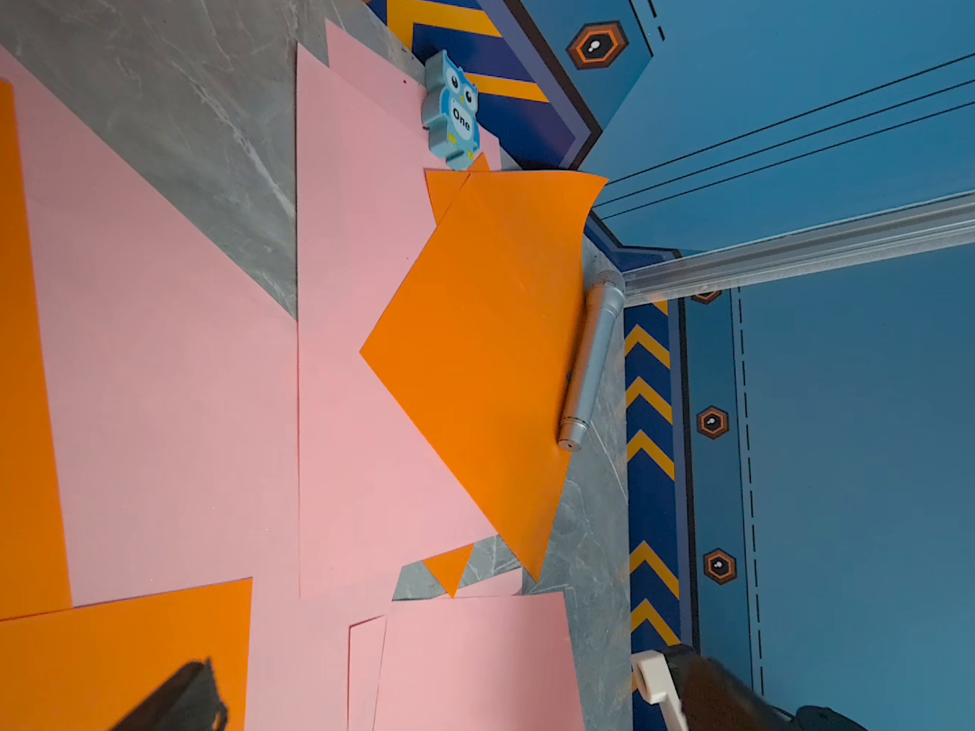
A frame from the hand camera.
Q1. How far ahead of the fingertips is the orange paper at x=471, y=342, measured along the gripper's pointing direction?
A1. ~33.1 centimetres

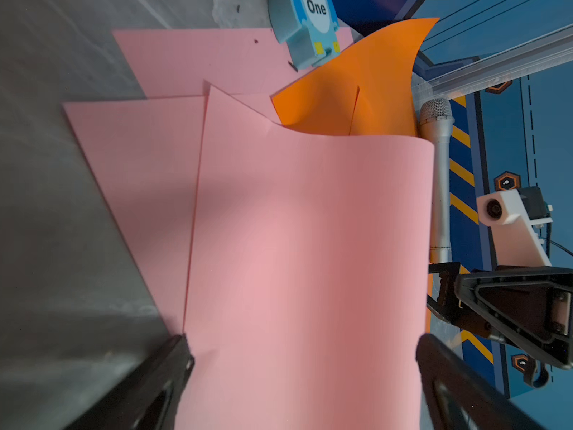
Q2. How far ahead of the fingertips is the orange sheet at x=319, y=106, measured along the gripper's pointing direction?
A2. ~12.9 centimetres

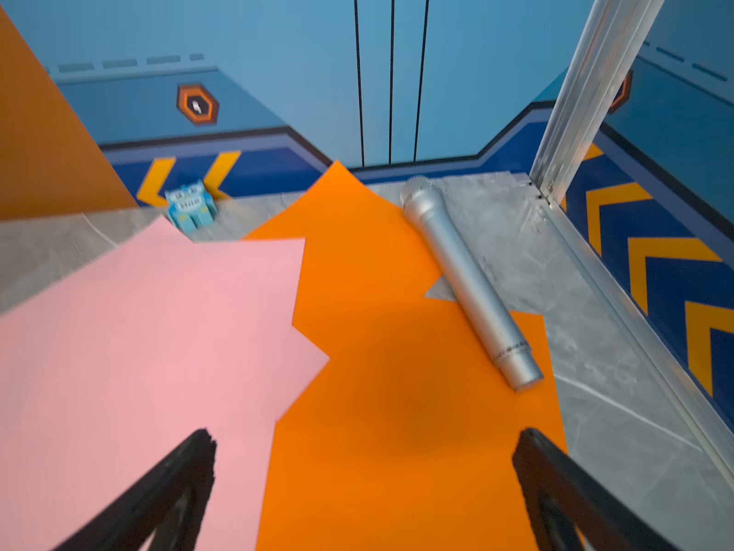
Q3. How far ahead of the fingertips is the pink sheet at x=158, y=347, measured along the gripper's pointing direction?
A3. ~16.5 centimetres

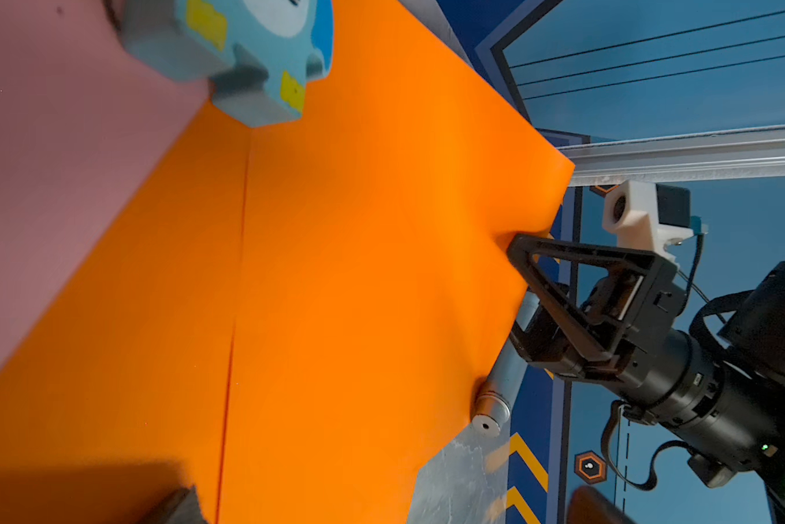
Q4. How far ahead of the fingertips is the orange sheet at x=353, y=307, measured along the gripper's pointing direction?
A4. ~7.1 centimetres

